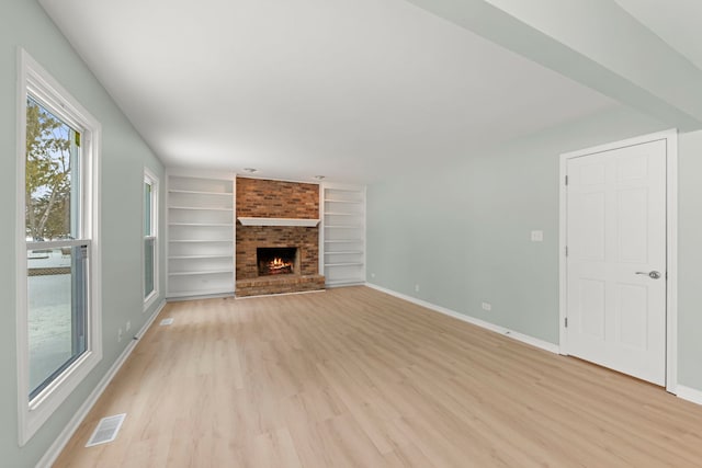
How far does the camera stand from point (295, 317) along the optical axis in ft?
14.8

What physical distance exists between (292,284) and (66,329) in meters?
4.24

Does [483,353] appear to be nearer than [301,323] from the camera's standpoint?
Yes

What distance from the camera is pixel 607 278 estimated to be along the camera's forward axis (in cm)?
287

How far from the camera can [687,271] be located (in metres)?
2.38

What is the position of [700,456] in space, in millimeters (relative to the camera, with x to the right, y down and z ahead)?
(2031, 1294, 1717)

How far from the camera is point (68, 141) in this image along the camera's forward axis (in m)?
2.06

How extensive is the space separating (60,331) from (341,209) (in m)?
5.65

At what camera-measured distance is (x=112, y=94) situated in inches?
101

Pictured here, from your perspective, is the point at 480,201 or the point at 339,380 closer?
the point at 339,380

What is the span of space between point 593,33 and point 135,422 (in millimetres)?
3515

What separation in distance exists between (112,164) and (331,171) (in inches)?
139

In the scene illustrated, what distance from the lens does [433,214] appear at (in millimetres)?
5078

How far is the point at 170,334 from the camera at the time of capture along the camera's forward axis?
3.72 metres

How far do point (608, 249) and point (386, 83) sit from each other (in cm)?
264

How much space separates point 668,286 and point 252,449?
3416 millimetres

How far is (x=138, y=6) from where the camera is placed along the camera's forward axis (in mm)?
1529

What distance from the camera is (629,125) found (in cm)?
269

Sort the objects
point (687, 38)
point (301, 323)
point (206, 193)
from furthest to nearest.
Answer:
1. point (206, 193)
2. point (301, 323)
3. point (687, 38)

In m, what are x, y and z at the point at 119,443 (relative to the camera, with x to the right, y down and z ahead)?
(-1.41, 1.27, 1.80)

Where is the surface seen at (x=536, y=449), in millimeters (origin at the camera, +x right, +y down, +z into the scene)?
(1108, 1287, 1760)

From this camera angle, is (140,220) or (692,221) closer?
(692,221)

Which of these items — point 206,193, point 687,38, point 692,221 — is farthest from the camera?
point 206,193
